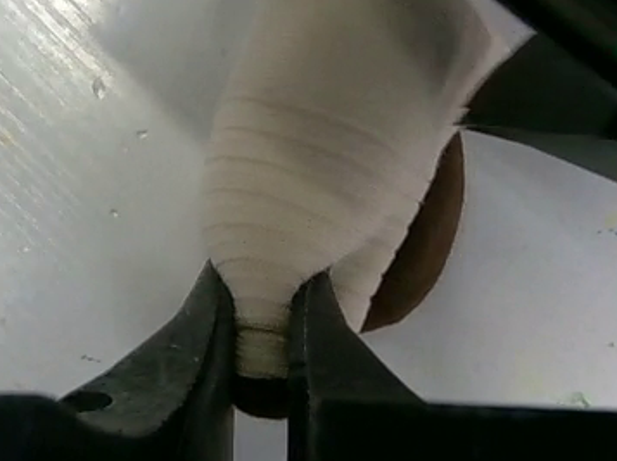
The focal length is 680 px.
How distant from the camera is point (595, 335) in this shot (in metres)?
0.192

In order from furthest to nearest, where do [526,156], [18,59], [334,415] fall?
[526,156] > [18,59] > [334,415]

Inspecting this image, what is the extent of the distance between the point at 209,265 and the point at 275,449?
0.308 ft

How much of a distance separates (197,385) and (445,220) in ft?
0.355

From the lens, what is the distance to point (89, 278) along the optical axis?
0.158 meters

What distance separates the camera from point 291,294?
0.402ft

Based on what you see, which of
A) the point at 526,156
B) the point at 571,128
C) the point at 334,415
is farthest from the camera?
the point at 526,156

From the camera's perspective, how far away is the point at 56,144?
15.5cm

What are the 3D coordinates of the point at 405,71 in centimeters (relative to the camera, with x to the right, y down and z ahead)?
(1.8, -3.0, 12.9)

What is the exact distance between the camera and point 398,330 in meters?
0.177

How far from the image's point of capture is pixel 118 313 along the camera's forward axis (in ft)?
0.524

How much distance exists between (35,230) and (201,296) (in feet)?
0.192

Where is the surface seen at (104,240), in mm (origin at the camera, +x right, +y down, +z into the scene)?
(-48, 2, 158)

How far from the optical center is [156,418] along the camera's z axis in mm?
68

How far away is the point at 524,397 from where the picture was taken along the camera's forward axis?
0.614ft

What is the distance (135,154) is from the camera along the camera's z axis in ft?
0.522

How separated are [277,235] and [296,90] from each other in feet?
0.085

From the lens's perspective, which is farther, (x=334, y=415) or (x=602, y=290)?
(x=602, y=290)

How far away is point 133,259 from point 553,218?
0.369 feet

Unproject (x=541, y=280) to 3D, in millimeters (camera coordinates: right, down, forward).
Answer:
(63, 14, 187)

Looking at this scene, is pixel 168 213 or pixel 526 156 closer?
pixel 168 213

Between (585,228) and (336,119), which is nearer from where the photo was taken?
(336,119)

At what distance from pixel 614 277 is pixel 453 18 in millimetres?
99
